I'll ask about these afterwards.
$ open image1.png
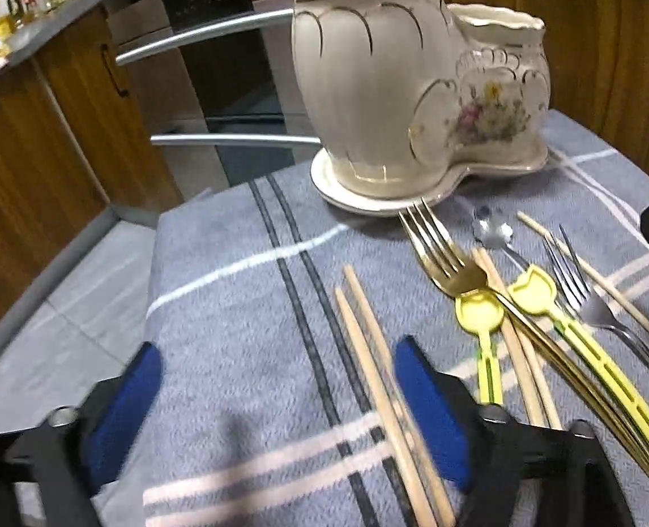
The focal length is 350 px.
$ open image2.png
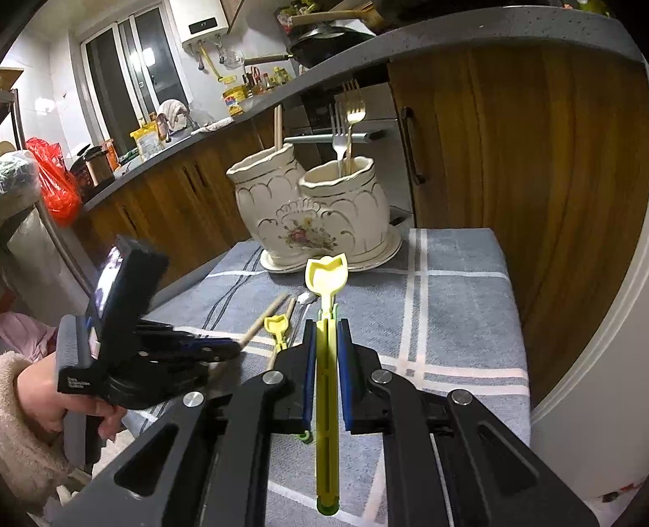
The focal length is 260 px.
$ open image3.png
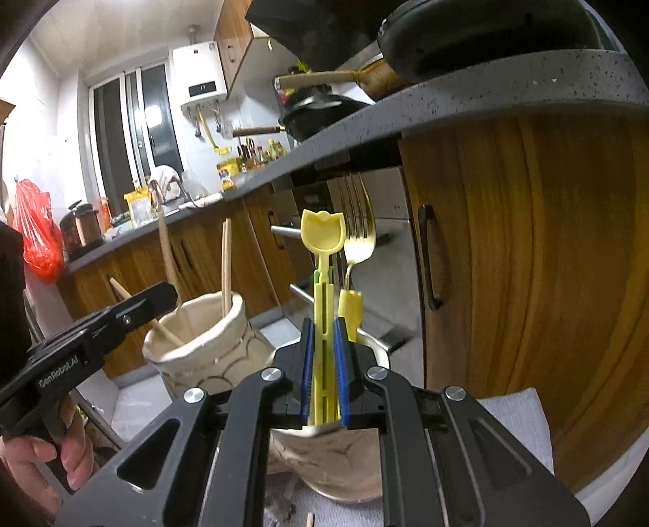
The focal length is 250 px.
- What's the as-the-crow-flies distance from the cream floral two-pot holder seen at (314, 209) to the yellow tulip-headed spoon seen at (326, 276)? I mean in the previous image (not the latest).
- 12.5 cm
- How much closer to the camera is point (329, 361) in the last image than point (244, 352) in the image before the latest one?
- 13.9 cm
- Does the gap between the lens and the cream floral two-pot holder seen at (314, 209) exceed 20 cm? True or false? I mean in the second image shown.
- true
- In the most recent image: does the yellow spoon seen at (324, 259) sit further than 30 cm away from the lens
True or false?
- false
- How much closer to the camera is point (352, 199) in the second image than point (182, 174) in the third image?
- 118.8 cm
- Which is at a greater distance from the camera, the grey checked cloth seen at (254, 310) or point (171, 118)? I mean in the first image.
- point (171, 118)
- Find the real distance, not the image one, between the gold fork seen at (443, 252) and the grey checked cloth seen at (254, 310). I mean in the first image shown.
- 10.8 cm
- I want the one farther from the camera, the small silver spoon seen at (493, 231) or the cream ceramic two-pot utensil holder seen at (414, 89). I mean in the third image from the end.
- the small silver spoon
